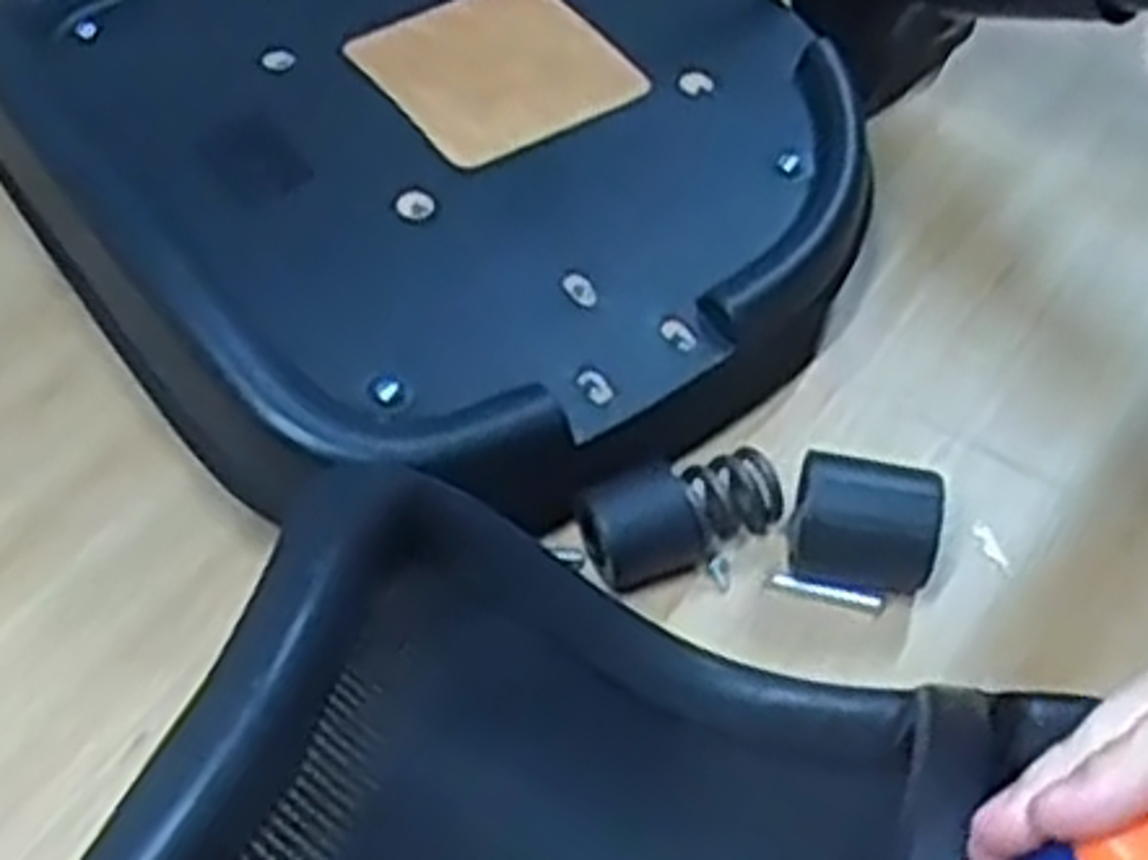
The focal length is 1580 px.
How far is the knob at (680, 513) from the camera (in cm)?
74.2
